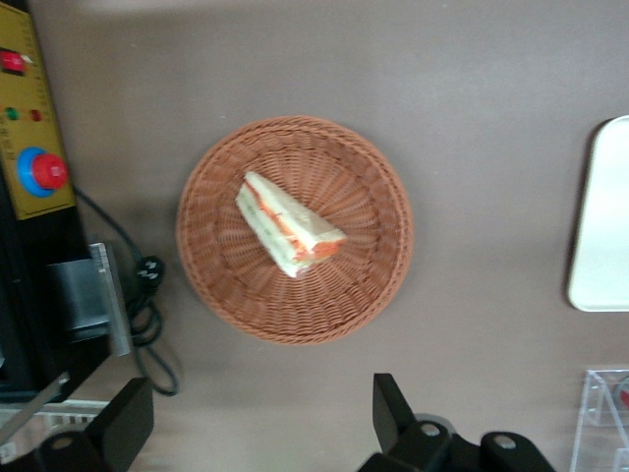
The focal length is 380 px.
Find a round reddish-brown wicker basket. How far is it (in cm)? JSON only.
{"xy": [364, 285], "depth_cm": 51.4}
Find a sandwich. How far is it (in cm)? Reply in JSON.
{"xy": [288, 229], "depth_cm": 44.6}
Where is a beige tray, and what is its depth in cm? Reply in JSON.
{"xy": [604, 226], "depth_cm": 50.8}
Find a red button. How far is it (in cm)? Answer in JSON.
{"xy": [50, 172], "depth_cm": 47.2}
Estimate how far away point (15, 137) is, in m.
0.43
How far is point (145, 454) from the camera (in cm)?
63.0
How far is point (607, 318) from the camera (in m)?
0.54
